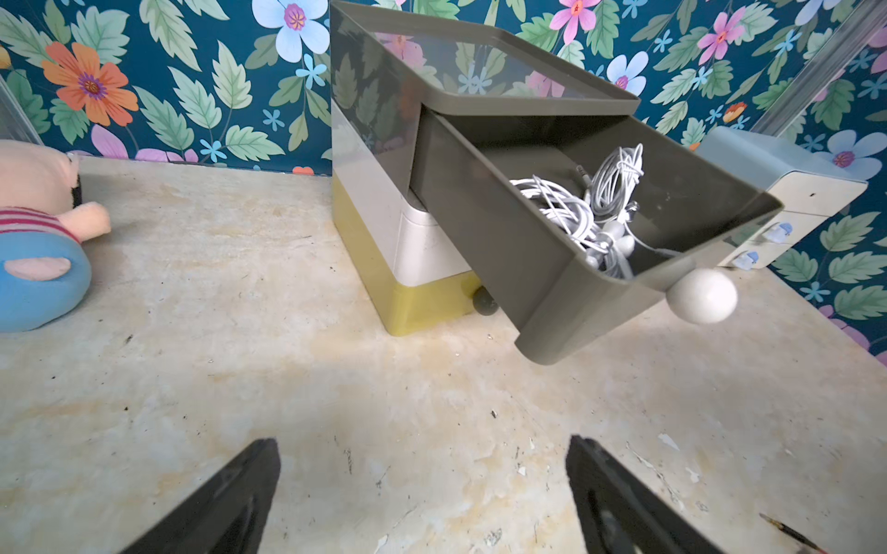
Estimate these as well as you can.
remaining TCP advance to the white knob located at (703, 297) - 7 cm
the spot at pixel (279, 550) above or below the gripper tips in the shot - below
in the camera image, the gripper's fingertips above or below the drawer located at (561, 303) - below
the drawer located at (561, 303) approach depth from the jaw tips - 5 cm
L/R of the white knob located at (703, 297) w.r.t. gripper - right
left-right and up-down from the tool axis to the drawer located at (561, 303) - 6 cm to the right / 2 cm up
